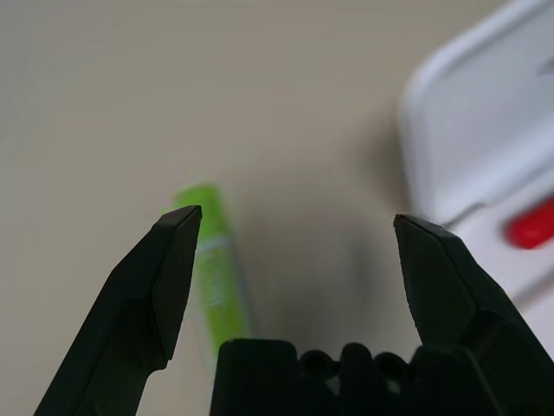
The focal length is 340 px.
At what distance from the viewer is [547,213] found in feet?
0.51

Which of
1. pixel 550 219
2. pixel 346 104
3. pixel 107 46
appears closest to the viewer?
pixel 550 219

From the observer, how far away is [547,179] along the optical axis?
6.41 inches

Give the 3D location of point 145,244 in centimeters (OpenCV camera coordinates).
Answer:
(-3.5, 0.9, 9.1)

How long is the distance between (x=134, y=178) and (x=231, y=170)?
0.204 ft

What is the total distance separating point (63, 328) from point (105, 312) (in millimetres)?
149

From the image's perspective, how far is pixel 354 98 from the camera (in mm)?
197

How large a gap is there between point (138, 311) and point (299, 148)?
138 millimetres

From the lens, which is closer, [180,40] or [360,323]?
[360,323]

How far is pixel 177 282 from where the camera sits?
96 millimetres

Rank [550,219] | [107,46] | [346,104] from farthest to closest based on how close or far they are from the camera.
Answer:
1. [107,46]
2. [346,104]
3. [550,219]

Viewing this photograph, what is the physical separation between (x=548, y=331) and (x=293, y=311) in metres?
0.11

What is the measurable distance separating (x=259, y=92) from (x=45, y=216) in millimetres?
155

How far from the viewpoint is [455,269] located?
0.08m

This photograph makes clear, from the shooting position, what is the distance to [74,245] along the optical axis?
203 millimetres

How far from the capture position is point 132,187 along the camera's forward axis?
20.8 centimetres

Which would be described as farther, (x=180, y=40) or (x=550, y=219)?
(x=180, y=40)

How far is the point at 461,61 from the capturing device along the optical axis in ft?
0.36

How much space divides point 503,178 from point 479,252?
0.04 meters

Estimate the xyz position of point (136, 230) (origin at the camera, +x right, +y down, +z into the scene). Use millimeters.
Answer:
(-81, 12, 198)

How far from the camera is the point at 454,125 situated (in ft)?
0.42

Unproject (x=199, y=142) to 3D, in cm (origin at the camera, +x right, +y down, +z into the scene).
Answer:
(-4.7, -4.1, 20.9)

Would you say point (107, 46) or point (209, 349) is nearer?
point (209, 349)
